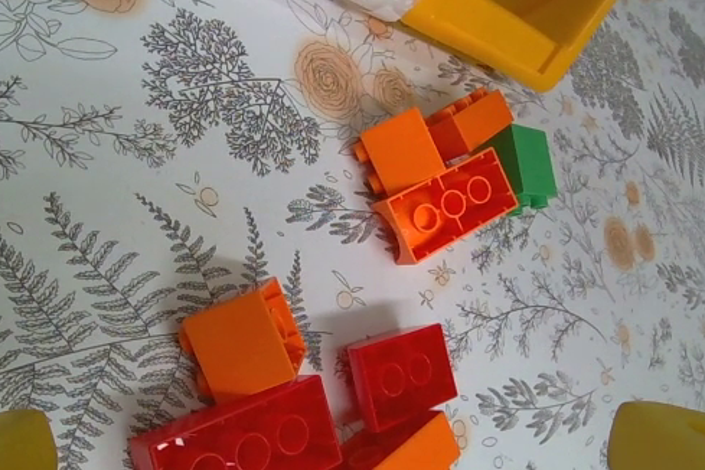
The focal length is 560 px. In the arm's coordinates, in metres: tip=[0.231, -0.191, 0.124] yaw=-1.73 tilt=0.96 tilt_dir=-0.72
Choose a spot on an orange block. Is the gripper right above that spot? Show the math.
Orange block: pixel (244, 340)
Going straight down, the gripper lands at: (119, 422)
Gap right in the image ≈ 0.030 m
Gap up in the image ≈ 0.025 m
Image right, in the arm's axes = (cos(yaw), sin(yaw)) = (cos(-1.73), sin(-1.73)) = (-0.159, -0.987)
Image up, in the arm's axes = (-sin(yaw), cos(yaw)) = (0.987, -0.159)
Move = gap right × image right + gap up × image up = 0.030 × (-0.159, -0.987) + 0.025 × (0.987, -0.159) = (0.020, -0.034) m
Goal = tip + move = (0.231, -0.191) + (0.020, -0.034) = (0.251, -0.225) m
Length of the move = √(0.020² + (-0.034)²) = 0.039 m
Lined up (within 0.02 m)? 0.039 ≥ 0.02, so no
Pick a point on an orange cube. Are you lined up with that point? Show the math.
Orange cube: pixel (397, 152)
Going straight down, the gripper lands at: (119, 422)
Gap right in the image ≈ 0.104 m
Gap up in the image ≈ 0.113 m
Image right, in the arm's axes = (cos(yaw), sin(yaw)) = (cos(-1.73), sin(-1.73)) = (-0.159, -0.987)
Image up, in the arm's axes = (-sin(yaw), cos(yaw)) = (0.987, -0.159)
Move = gap right × image right + gap up × image up = 0.104 × (-0.159, -0.987) + 0.113 × (0.987, -0.159) = (0.095, -0.121) m
Goal = tip + move = (0.231, -0.191) + (0.095, -0.121) = (0.326, -0.312) m
Length of the move = √(0.095² + (-0.121)²) = 0.154 m
Lined up (within 0.02 m)? 0.154 ≥ 0.02, so no
